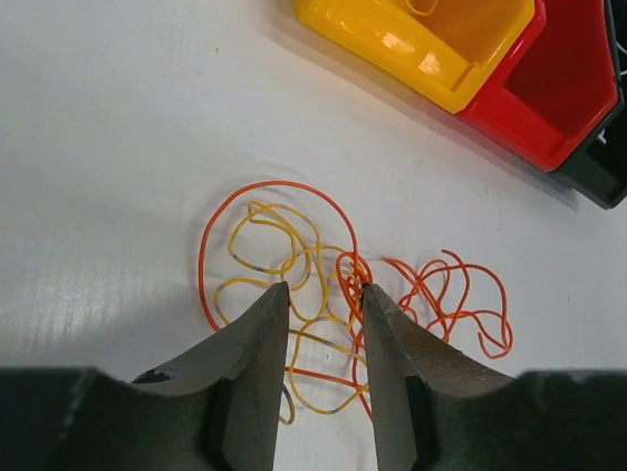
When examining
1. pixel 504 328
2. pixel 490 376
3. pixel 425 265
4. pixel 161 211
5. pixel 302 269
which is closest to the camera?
pixel 490 376

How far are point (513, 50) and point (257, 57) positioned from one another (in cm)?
14.8

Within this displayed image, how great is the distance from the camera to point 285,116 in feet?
0.722

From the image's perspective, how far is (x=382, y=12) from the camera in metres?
0.212

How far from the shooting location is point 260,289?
19.4 centimetres

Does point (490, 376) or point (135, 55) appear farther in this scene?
point (135, 55)

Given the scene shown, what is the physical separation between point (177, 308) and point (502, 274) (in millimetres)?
241

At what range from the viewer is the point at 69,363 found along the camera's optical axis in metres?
0.147

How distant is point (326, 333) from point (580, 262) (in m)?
0.317

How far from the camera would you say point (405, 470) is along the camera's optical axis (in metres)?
0.060

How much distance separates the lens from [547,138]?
0.309 metres

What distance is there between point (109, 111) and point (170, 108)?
0.079 ft

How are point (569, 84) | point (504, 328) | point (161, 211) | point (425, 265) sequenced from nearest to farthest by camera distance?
1. point (161, 211)
2. point (425, 265)
3. point (504, 328)
4. point (569, 84)

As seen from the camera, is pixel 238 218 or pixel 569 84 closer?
pixel 238 218

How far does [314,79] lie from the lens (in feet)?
0.775

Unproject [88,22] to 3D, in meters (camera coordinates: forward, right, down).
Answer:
(0.172, -0.088, -0.083)

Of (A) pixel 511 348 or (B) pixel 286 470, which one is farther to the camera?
(A) pixel 511 348

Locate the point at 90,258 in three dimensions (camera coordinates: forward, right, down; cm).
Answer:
(15.7, -8.0, 0.8)

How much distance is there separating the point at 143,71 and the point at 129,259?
0.078m

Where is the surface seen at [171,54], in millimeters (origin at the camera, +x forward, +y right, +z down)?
(190, -62, -78)

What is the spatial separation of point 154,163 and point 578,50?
32.8 centimetres

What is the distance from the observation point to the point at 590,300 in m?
0.402

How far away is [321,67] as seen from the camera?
24.2cm
